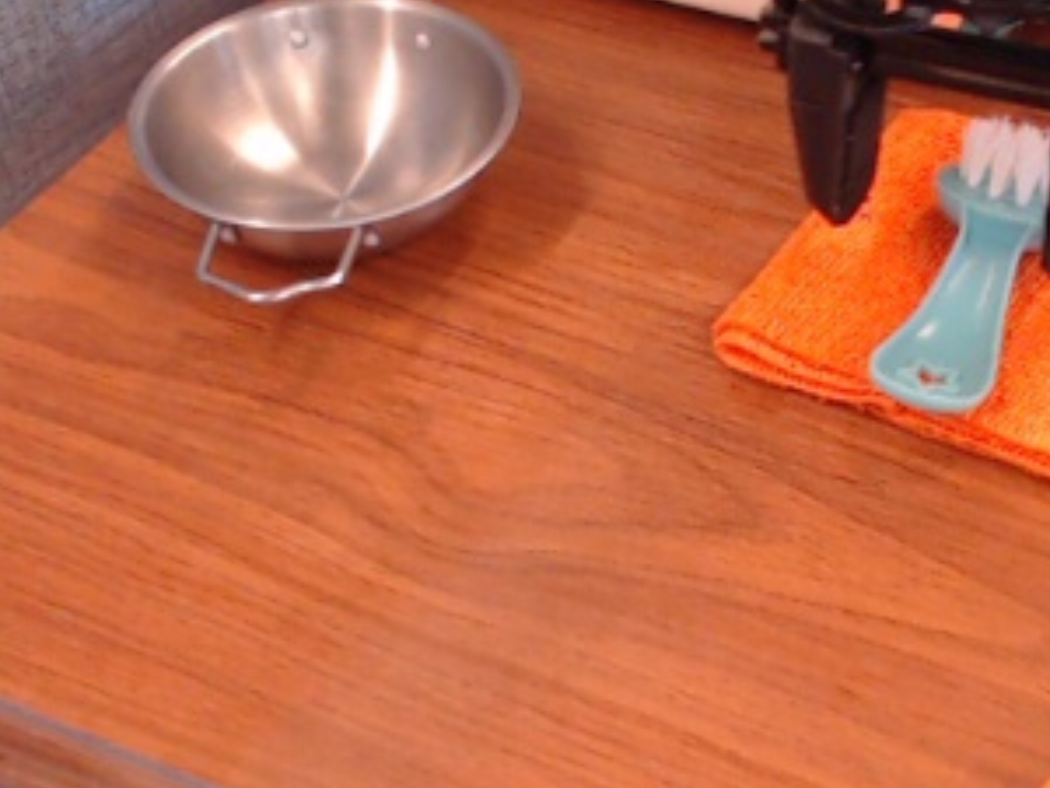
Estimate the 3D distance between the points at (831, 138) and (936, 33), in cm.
3.3
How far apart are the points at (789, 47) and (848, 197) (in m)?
0.039
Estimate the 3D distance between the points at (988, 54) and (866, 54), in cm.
2.9
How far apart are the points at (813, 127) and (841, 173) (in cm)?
1.3
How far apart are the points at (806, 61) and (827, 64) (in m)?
0.005
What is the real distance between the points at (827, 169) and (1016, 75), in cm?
5.0
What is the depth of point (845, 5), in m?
0.476
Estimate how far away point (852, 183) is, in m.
0.504
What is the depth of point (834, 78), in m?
0.477
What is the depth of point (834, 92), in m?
0.480
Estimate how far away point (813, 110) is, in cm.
48.4
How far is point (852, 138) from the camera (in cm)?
49.4
